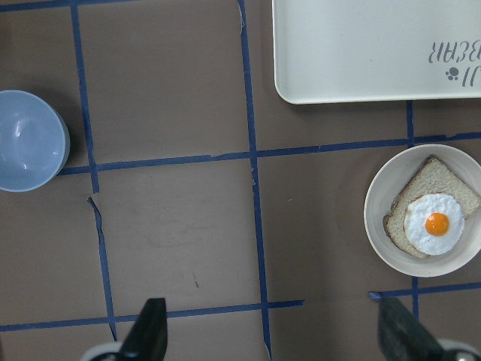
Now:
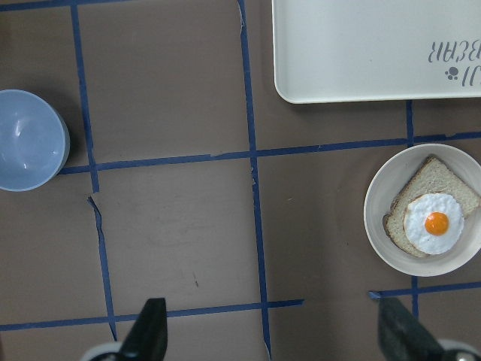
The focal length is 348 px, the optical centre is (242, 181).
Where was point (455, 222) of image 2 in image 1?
[456, 223]
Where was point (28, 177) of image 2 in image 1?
[28, 177]
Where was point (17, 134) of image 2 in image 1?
[17, 134]
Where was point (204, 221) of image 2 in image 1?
[204, 222]
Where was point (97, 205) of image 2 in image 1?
[97, 206]
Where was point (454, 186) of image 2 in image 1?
[454, 186]
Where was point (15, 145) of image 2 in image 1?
[15, 146]
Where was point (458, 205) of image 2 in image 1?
[458, 206]
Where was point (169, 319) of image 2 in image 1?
[169, 319]
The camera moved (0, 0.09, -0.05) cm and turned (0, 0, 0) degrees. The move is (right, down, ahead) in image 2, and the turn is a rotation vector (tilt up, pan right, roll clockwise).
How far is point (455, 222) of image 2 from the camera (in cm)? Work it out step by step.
In image 1: (456, 223)
Lens distortion: small
Corrected for the turn = (456, 223) rotated by (0, 0, 0) degrees = (456, 223)
Shift in x = 456 - 455 = 1 px, too small to triangulate
Estimated depth ≈ 51.3 cm
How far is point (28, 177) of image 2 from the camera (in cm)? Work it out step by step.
In image 1: (28, 177)
Lens distortion: small
Corrected for the turn = (28, 177) rotated by (0, 0, 0) degrees = (28, 177)
Shift in x = 28 - 28 = 0 px, too small to triangulate
Estimated depth ≈ 50.1 cm
